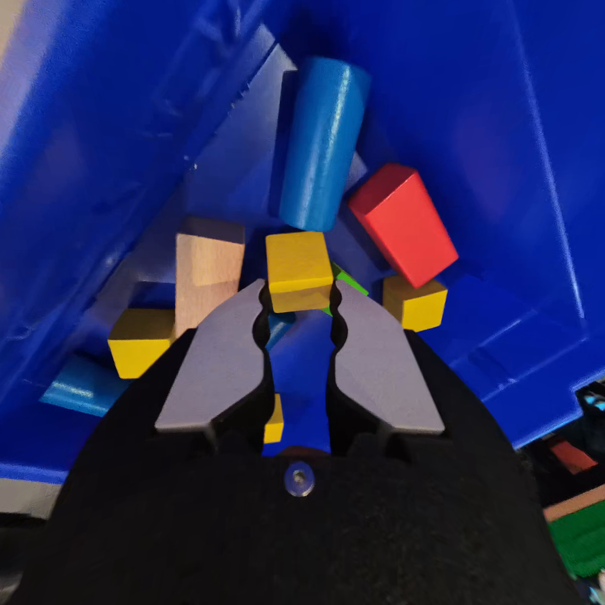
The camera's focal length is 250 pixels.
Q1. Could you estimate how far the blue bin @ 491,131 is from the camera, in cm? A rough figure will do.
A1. Approximately 8 cm.

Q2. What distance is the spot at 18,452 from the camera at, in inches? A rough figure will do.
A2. Approximately 6 in.

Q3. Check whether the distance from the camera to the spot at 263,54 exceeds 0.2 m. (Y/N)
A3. N.

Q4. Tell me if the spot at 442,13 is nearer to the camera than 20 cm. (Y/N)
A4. Y.

